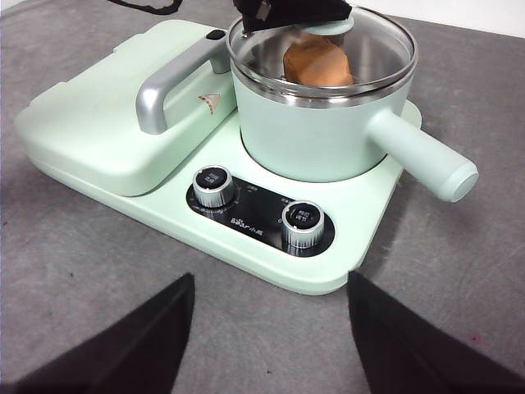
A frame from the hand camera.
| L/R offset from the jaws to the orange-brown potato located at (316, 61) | Right by 3.9 centimetres |
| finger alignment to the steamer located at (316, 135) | Right by 3.6 centimetres, up by 1.1 centimetres |
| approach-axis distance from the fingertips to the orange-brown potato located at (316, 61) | 22.5 centimetres |
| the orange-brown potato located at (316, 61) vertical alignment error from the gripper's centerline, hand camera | Up by 6.4 centimetres |
